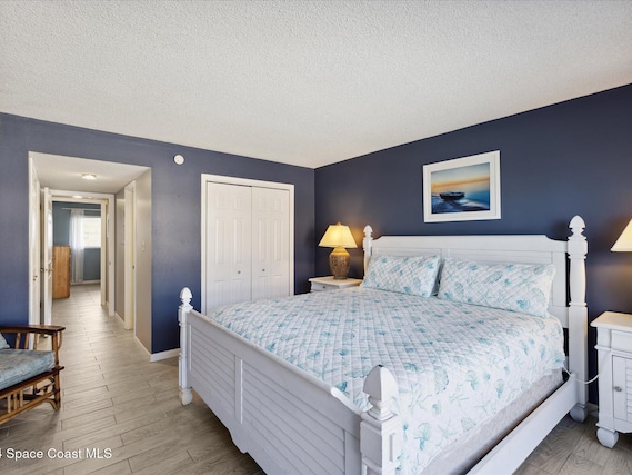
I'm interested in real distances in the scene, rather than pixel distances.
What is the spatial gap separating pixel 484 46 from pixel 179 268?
3.47 meters

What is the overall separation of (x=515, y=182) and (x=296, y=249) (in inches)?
115

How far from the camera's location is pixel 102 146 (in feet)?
10.6

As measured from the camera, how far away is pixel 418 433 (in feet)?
3.93

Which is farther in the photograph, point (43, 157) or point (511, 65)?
point (43, 157)

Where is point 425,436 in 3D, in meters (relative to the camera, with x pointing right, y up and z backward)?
(0.42, -0.75, -1.22)

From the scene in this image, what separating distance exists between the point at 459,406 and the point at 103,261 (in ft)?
21.9

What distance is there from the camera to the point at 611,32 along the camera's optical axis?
5.53ft

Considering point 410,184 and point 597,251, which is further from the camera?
point 410,184

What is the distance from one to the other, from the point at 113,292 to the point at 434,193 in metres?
5.41

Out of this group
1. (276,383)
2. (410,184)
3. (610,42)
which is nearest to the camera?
(276,383)

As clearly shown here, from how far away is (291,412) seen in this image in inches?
54.9

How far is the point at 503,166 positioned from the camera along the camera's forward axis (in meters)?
2.91

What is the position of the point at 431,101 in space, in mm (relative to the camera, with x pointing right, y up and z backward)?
(915, 1073, -2553)

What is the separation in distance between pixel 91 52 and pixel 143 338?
3094mm

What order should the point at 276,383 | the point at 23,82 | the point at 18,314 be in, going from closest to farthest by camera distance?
the point at 276,383, the point at 23,82, the point at 18,314

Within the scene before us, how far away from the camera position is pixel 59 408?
2.49 m

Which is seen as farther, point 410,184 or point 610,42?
point 410,184

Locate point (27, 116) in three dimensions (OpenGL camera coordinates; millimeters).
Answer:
(-2527, 1059, -2829)

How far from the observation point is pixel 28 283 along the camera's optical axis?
2823 mm

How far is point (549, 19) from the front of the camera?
1.59 m

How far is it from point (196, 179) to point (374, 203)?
7.21ft

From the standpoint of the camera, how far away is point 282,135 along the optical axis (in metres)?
3.36
